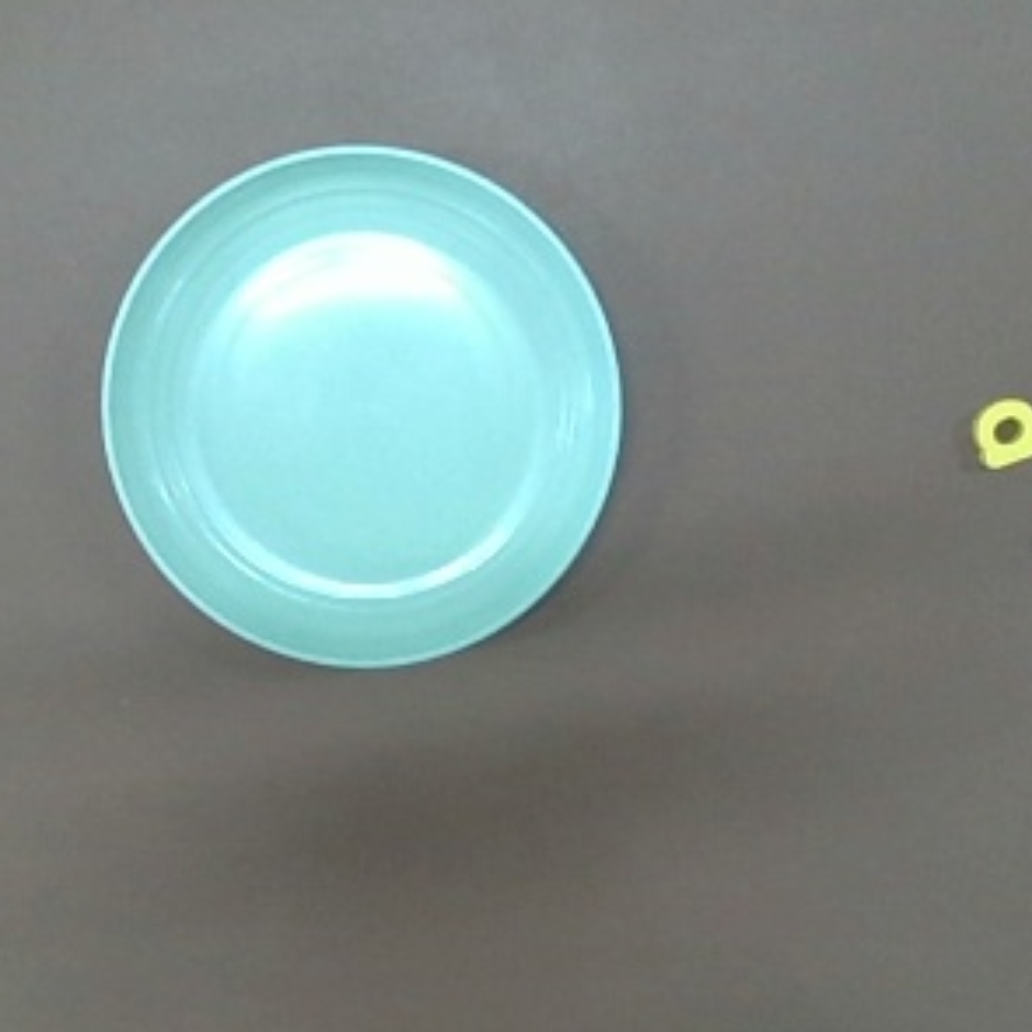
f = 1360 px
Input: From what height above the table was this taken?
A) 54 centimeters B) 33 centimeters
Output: A
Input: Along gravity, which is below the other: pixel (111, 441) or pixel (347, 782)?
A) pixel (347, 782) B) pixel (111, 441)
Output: A
